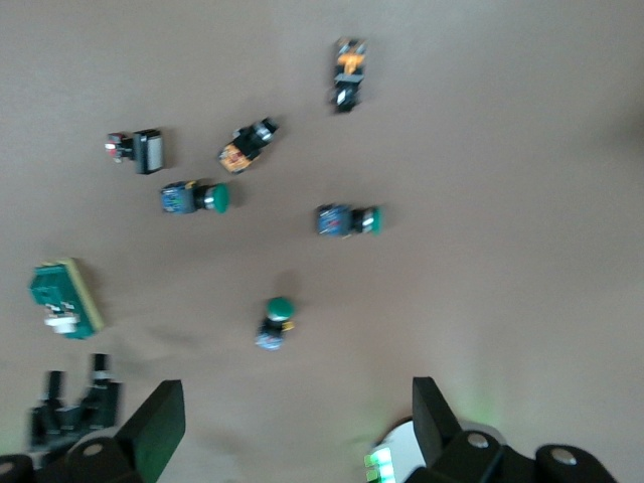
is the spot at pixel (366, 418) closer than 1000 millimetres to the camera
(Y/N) Y
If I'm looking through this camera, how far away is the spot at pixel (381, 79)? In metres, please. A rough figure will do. around 0.45 metres
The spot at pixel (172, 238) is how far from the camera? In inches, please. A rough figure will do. around 21 inches
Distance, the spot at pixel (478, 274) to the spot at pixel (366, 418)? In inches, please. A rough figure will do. around 13 inches
